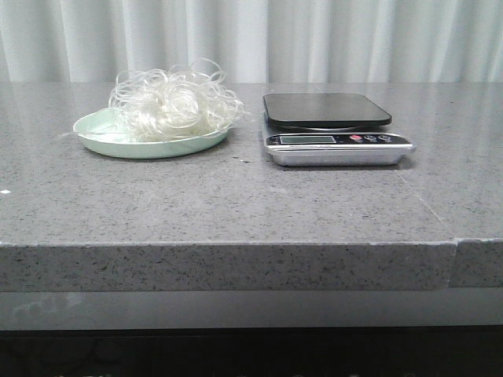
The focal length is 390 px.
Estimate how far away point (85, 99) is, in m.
0.864
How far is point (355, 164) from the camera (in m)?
0.374
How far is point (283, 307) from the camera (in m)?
0.301
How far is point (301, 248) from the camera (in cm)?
25.8
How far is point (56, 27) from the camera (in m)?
0.891
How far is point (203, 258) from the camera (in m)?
0.261
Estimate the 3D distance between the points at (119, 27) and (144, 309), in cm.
78.3
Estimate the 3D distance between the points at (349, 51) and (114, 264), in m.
0.797
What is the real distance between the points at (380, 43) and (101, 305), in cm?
75.8
